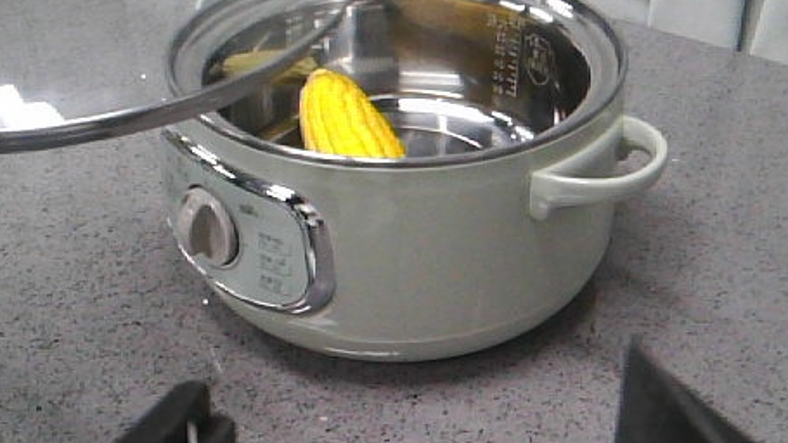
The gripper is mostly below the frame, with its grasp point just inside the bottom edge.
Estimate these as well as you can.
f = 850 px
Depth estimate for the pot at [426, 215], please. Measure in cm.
37 centimeters.
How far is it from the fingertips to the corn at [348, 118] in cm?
36 centimeters.
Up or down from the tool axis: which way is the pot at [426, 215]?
Down.
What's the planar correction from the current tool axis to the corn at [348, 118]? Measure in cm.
Left by 4 centimeters; down by 5 centimeters.
